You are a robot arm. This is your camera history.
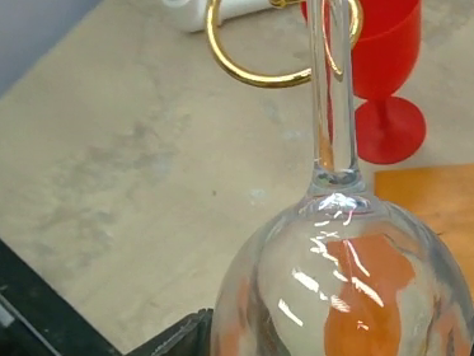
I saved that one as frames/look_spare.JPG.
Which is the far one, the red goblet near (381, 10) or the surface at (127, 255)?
surface at (127, 255)
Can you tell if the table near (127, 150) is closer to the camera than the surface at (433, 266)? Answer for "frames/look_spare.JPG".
no
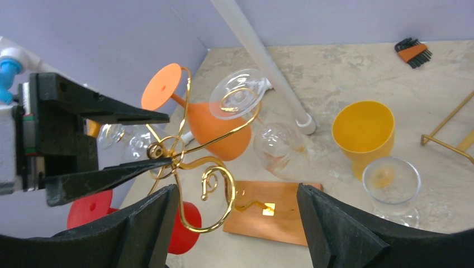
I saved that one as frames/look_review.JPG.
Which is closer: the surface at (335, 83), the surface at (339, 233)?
surface at (339, 233)
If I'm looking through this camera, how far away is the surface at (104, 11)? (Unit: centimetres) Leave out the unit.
68.1
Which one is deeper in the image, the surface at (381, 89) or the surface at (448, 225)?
surface at (381, 89)
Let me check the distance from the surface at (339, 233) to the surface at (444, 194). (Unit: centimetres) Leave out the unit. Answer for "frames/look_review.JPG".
43.1
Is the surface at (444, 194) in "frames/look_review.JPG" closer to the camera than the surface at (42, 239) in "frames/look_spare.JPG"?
yes
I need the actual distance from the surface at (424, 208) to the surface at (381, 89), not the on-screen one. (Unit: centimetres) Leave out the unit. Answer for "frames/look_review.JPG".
25.3
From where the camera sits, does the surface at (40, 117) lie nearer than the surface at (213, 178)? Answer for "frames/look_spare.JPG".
no
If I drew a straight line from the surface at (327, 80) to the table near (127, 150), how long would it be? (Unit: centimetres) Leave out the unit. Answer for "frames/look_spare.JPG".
50.1
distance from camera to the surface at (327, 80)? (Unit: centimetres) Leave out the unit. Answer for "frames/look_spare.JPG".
11.1
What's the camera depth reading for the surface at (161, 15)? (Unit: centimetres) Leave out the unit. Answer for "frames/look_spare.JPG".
67.1
